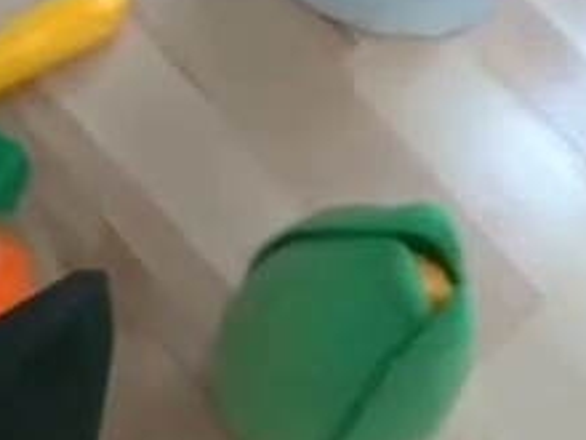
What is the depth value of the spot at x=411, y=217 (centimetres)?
14.5 cm, roughly.

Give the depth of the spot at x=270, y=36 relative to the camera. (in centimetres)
26.8 cm from the camera.

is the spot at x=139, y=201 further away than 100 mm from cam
yes

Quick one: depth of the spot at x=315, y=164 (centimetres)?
Roughly 25.1 cm from the viewpoint.

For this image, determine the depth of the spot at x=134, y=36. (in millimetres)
Estimated at 253 mm.

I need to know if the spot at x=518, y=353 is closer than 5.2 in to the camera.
no

